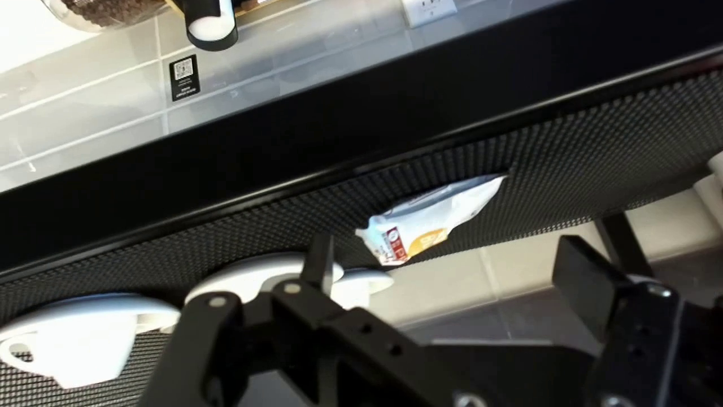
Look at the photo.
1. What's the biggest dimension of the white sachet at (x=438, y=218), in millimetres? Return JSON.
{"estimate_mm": 81}
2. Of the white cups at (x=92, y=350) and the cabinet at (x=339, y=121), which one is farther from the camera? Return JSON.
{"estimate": "white cups"}
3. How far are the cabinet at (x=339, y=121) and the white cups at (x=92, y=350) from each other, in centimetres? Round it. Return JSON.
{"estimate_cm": 24}
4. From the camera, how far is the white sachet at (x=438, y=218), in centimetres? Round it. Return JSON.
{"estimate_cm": 23}
